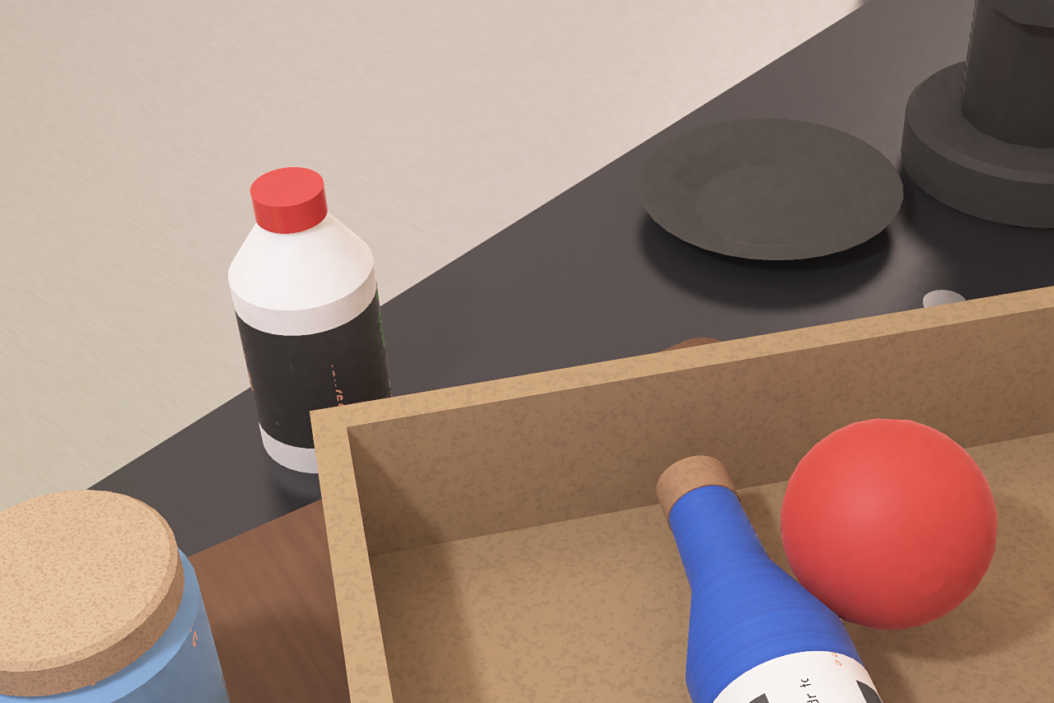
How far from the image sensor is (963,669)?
56.4cm

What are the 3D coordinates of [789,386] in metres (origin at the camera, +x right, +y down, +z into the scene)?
(0.107, 0.014, 0.614)

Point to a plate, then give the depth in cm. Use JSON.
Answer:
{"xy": [770, 188], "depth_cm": 82.6}

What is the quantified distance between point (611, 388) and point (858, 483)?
0.386ft

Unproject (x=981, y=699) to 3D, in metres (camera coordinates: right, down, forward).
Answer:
(0.167, 0.128, 0.553)

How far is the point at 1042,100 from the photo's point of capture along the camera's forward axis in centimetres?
77.1

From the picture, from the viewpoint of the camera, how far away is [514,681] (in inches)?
22.45

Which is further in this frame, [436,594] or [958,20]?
[958,20]

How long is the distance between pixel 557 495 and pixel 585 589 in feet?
0.141

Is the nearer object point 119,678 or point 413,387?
point 119,678

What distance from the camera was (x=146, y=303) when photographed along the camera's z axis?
2.164 m

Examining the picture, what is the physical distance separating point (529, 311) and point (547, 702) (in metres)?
0.246

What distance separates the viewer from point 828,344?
1.984ft

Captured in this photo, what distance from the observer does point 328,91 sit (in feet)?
8.623

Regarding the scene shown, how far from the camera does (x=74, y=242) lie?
229.6 centimetres

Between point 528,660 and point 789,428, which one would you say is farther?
point 789,428

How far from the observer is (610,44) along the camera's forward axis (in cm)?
271.5

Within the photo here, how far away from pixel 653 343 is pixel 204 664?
12.73 inches
